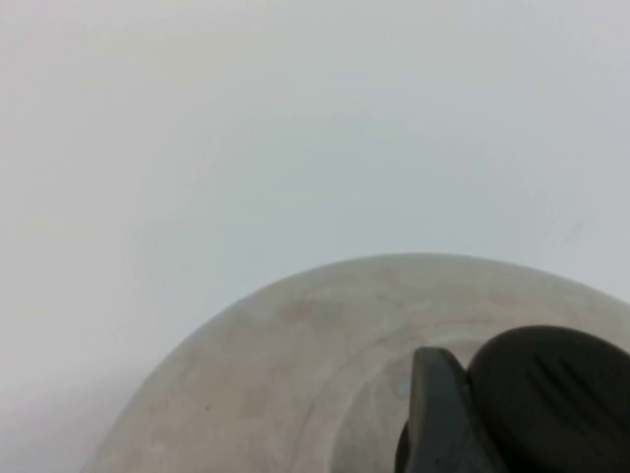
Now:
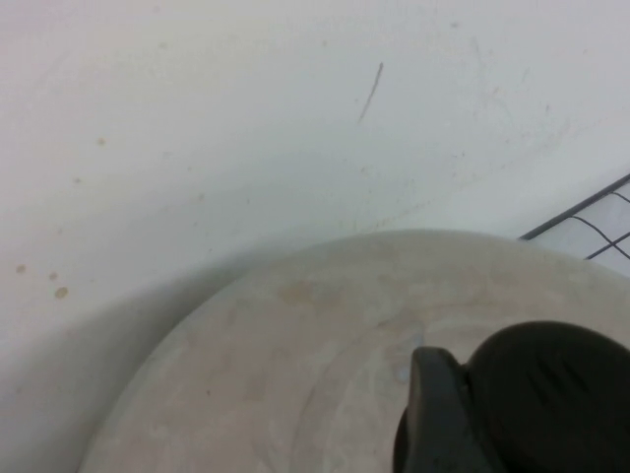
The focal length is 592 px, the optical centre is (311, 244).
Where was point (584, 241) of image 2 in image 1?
out of view
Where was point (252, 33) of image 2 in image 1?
[517, 203]
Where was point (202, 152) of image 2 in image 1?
[485, 254]
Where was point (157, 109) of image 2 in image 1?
[473, 231]
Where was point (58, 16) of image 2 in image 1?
[453, 190]
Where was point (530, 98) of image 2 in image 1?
out of view
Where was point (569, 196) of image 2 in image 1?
out of view
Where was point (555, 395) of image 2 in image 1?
on the gripper
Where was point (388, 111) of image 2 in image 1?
[573, 249]
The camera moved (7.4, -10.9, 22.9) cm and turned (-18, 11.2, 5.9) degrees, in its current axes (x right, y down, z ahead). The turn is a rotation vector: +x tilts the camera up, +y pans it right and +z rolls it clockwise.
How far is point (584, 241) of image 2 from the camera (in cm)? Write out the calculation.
In image 1: out of view, so can't triangulate
Depth ≈ 44.5 cm
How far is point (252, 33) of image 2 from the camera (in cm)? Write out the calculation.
In image 1: (517, 203)
Lens distortion: small
With the camera's turn undone = (517, 203) rotated by (18, -11.2, -5.9) degrees = (389, -4)
Shift in x = 389 − 252 = 137 px
Pixels from centre = 389 − 311 = 78 px
Depth = (focal length × move right − pixels from centre × move ahead) / shift = (592 × 7.4 − 78 × 22.9) / 137 = (4380.8 − 1786.2) / 137 = 2594.6 / 137 = 18.9 cm
